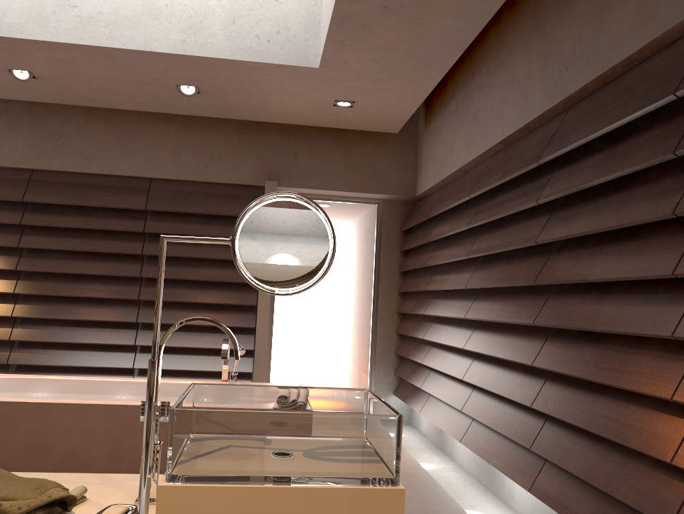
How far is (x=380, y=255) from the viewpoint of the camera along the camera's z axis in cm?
580

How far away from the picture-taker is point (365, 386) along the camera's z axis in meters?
5.73

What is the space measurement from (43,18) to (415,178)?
3.19 meters

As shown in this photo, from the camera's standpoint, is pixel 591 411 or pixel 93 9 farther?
pixel 93 9

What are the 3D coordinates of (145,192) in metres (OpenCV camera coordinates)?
(-1.69, -0.55, 5.32)

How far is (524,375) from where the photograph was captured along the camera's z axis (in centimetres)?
308

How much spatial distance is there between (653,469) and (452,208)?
9.34ft

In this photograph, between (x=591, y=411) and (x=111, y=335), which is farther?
(x=111, y=335)

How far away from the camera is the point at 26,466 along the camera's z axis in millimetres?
2744

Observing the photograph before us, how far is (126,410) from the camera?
2.81 m

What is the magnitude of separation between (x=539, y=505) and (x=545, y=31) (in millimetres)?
2365

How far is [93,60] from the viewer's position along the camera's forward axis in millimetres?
4049

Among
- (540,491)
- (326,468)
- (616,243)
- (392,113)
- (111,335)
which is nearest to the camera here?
(326,468)

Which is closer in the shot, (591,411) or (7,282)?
(591,411)

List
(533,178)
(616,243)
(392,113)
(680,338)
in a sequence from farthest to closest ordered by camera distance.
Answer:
(392,113) → (533,178) → (616,243) → (680,338)

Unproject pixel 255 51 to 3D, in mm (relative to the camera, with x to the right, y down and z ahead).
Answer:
(-547, -1301, 3926)

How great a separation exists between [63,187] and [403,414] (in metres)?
3.60

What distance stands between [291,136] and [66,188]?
6.42 ft

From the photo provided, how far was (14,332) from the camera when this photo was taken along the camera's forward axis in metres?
5.06

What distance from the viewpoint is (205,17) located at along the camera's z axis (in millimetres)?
3903

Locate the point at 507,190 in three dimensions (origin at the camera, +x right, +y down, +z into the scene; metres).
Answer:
(0.94, -0.37, 3.51)

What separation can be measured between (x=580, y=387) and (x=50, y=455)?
2.31 metres

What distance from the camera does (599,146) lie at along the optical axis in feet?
8.49
